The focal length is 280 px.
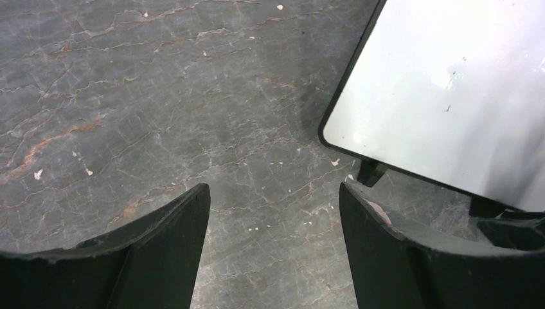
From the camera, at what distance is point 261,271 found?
11.82 inches

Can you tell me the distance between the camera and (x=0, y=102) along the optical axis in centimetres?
28.2

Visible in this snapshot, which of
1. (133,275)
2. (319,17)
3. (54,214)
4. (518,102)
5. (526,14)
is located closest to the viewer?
(133,275)

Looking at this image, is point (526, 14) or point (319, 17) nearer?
point (526, 14)

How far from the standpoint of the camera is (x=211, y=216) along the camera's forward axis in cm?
29.9

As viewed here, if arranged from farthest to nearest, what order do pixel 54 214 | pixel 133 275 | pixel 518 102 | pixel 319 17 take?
pixel 319 17 → pixel 54 214 → pixel 518 102 → pixel 133 275

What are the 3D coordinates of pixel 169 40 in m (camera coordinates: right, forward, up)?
(-0.123, 0.316, 0.131)

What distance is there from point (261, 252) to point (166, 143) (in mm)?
157

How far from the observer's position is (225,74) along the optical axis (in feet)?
1.052

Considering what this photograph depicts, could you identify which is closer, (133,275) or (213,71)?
(133,275)

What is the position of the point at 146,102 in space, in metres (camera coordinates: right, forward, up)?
(-0.144, 0.303, 0.058)

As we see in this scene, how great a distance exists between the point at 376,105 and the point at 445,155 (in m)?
0.098

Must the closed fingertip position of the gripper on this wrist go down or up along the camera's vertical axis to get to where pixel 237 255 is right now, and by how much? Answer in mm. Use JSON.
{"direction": "down", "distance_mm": 89}

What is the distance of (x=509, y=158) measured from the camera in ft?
0.948

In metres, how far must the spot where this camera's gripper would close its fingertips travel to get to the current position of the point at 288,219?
0.171

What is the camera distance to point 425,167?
30.6cm

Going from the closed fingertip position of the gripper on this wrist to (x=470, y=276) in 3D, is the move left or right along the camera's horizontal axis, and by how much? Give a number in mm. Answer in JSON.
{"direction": "right", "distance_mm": 36}

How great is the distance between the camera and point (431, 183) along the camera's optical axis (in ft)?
1.129

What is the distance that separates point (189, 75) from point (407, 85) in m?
0.230

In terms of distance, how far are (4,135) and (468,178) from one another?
19.33 inches

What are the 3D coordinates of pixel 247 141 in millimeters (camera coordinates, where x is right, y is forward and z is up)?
(-34, 315, 16)

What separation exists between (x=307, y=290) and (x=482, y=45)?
289 millimetres

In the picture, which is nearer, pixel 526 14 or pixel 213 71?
pixel 526 14

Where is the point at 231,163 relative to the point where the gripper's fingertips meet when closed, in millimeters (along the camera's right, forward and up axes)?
(-49, 160, 9)

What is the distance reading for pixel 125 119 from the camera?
29.8cm

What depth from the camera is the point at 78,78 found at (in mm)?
296

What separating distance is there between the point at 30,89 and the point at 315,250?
349 mm
